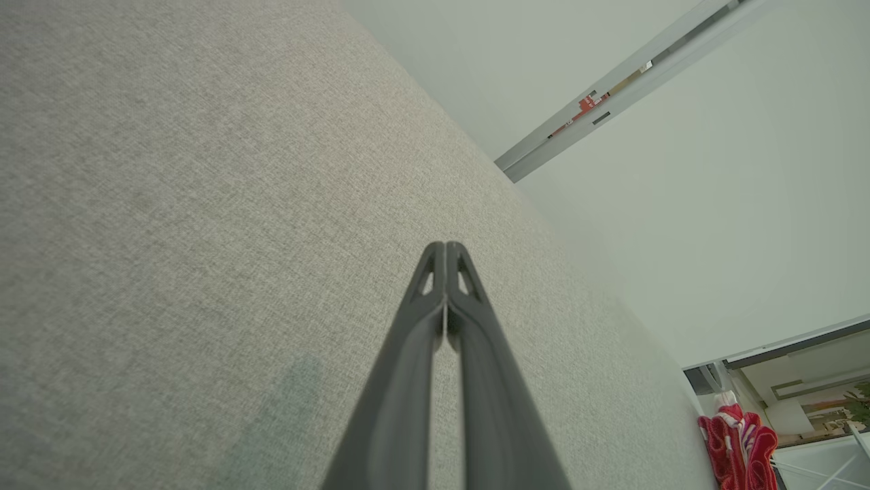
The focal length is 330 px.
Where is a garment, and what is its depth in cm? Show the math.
Position in the image: (738, 442)
Edges: (704, 440), (777, 440)
Apparent span = 777 − 704 = 73 px
Physical span ≈ 9.3 cm
Distance = focal length × physical span ÷ apparent span = 330 × 9.3 ÷ 73 = 42.0 cm
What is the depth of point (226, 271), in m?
0.144
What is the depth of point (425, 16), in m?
0.594
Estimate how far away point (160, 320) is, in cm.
12.1
